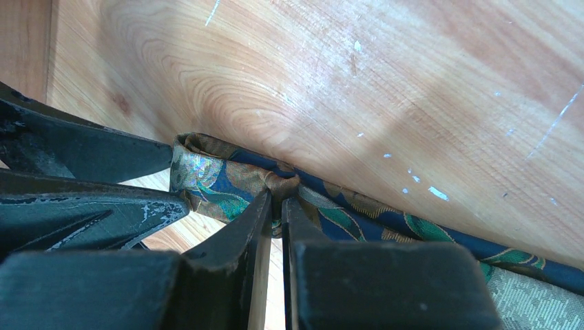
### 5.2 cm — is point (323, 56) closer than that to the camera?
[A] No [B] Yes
A

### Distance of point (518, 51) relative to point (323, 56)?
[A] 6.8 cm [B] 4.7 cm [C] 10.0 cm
A

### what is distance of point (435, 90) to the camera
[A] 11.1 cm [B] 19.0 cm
A

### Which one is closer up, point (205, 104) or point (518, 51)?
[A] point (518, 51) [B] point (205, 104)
A

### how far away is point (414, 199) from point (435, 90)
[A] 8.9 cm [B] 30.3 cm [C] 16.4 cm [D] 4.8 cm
D

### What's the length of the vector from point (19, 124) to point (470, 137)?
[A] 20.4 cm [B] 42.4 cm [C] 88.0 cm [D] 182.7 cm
A

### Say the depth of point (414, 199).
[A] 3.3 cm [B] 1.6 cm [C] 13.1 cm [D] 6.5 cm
C

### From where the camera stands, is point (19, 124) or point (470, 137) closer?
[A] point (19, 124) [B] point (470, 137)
B

